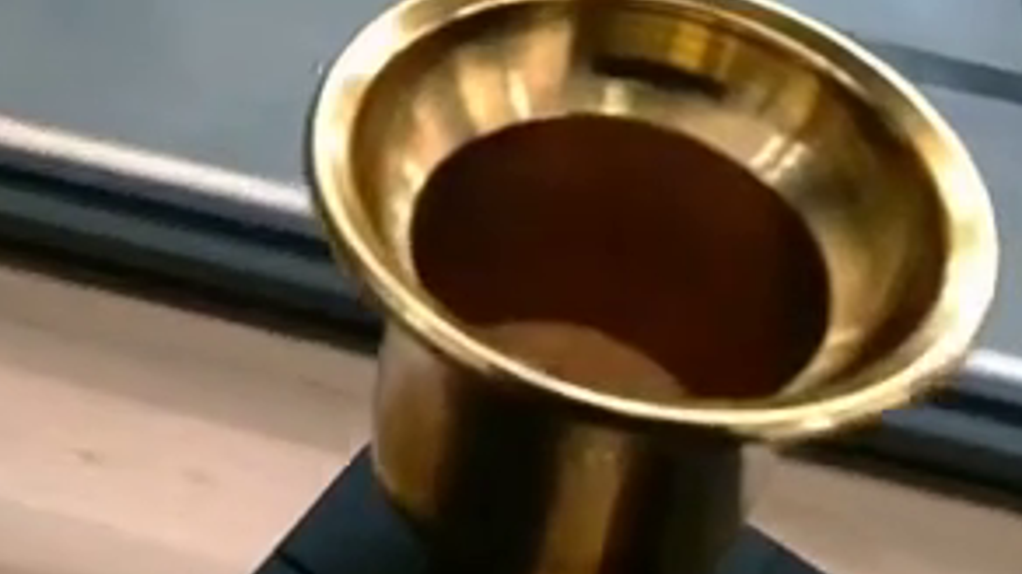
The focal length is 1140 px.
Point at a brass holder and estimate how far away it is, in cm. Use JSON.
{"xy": [652, 204], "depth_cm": 6.9}
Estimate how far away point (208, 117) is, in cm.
150.1
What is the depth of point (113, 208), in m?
0.255
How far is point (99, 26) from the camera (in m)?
1.600
